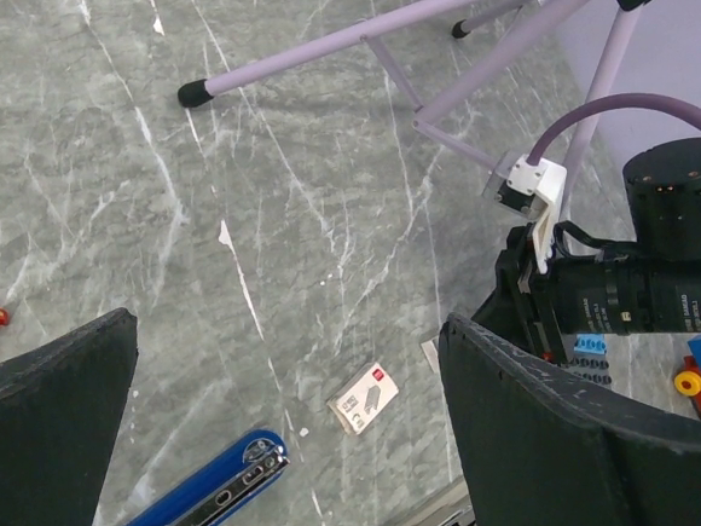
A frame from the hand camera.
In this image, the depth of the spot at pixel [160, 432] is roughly 13 inches.
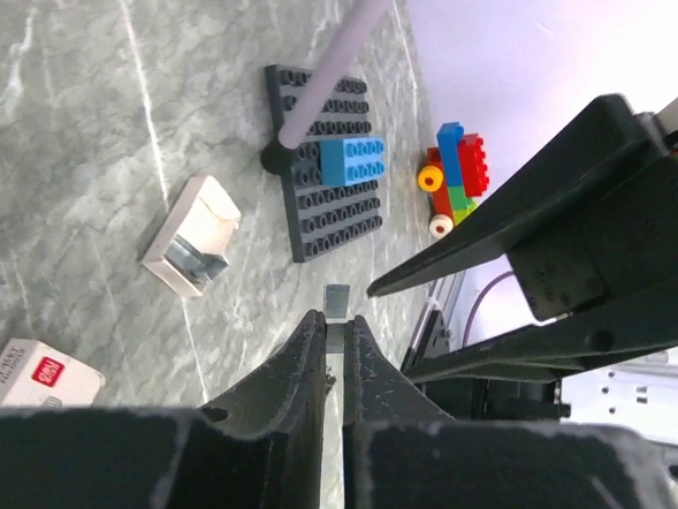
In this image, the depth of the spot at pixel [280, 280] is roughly 13 inches.
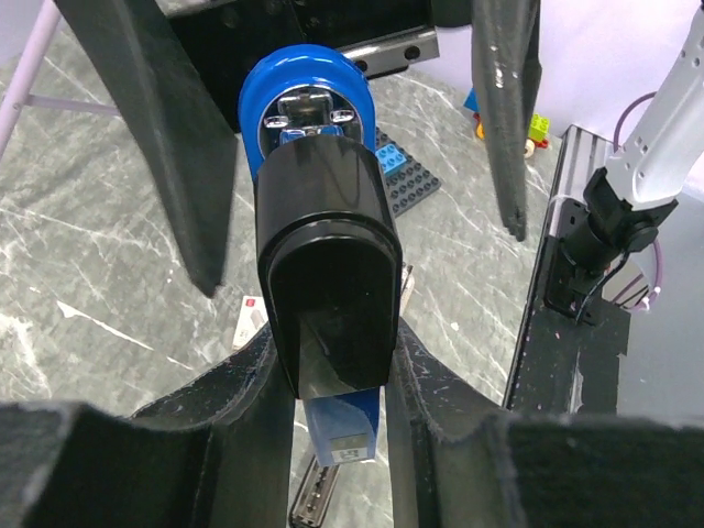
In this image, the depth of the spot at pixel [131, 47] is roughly 5 inches.
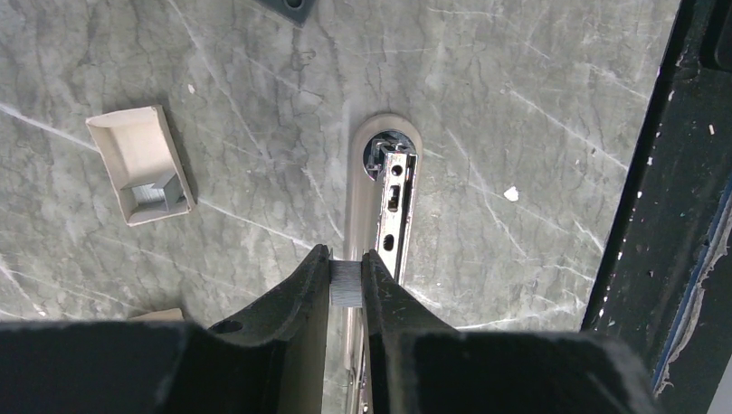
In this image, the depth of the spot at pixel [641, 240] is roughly 10 inches.
